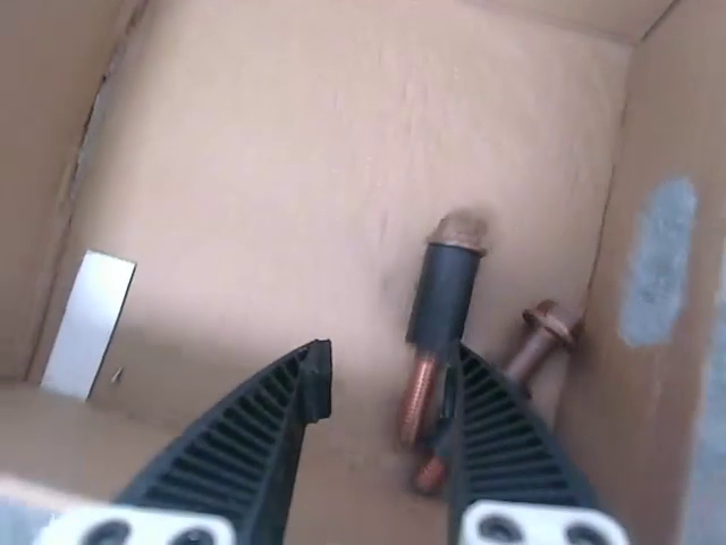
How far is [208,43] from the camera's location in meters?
0.188

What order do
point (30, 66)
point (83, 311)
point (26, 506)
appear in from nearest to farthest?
point (26, 506), point (30, 66), point (83, 311)

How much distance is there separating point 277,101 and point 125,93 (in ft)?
0.180

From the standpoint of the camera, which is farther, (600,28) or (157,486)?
(600,28)

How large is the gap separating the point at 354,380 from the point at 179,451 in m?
0.091

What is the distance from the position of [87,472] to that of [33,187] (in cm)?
9.5

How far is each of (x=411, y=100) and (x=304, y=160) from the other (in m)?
0.045

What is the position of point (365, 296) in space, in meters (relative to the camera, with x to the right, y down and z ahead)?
(-0.003, 0.008, 0.178)

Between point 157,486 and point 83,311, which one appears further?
point 83,311

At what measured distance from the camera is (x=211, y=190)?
18.2 centimetres

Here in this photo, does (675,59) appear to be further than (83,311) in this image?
No

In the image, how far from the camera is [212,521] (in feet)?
0.244

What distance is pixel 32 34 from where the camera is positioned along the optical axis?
0.149m

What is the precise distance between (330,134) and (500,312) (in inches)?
3.45

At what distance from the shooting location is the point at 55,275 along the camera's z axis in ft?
0.586

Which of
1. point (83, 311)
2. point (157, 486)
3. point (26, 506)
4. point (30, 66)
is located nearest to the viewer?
point (157, 486)

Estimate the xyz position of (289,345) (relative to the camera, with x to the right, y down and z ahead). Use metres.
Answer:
(-0.029, 0.025, 0.177)

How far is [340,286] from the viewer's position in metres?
0.179

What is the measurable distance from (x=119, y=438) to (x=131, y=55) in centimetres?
13.4

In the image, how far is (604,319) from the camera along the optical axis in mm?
161

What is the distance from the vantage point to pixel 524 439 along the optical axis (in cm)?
9.0

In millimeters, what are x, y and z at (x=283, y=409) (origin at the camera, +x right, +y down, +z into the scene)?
(-19, 28, 106)

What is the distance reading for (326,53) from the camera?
188mm
